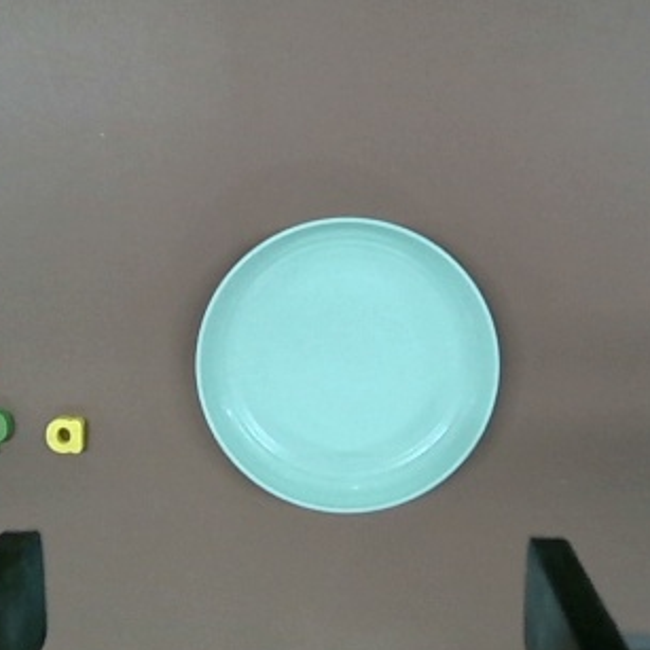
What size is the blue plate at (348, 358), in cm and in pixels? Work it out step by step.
Physical span ≈ 19.8 cm
Opposite edges: (197, 365), (498, 365)
Span in the image = 498 - 197 = 301 px
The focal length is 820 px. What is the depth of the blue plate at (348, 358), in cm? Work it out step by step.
Depth = focal length × physical span / span in the image = 820 × 19.8 / 301 = 53.9 cm
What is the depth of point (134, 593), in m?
0.587
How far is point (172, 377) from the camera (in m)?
0.565
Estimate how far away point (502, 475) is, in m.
0.570
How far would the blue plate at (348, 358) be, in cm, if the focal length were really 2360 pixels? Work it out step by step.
Depth = focal length × physical span / span in the image = 2360 × 19.8 / 301 = 155.2 cm
